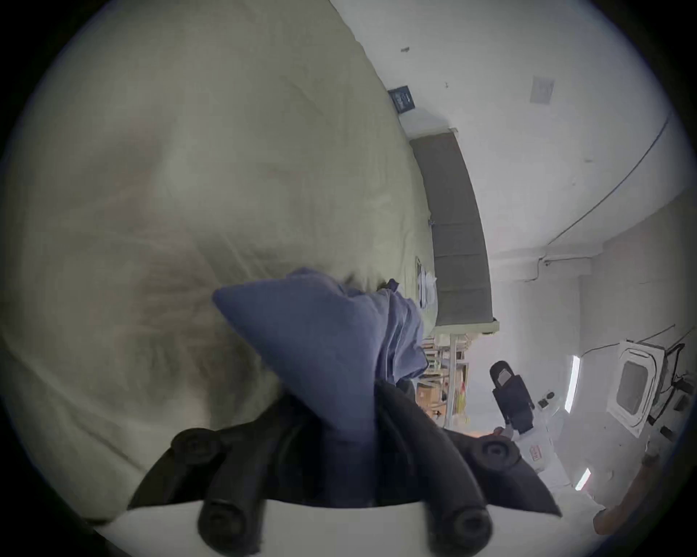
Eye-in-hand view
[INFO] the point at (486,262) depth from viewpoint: 83.8 cm
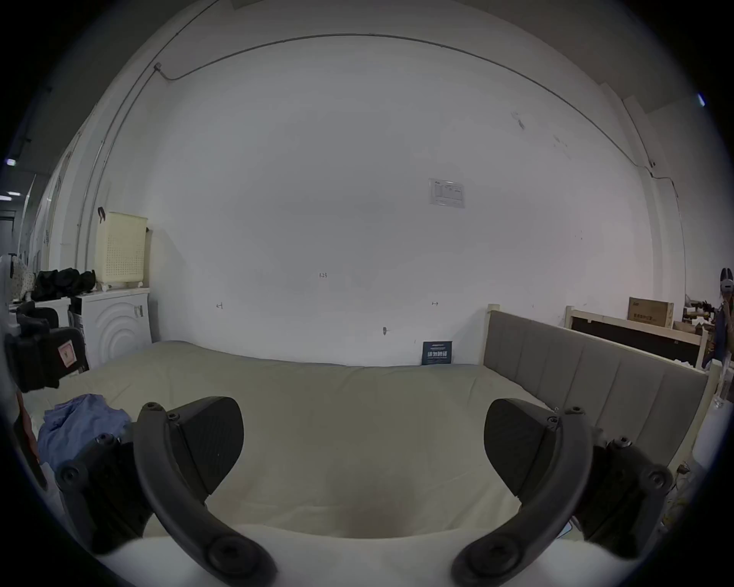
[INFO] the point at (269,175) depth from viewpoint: 105.2 cm
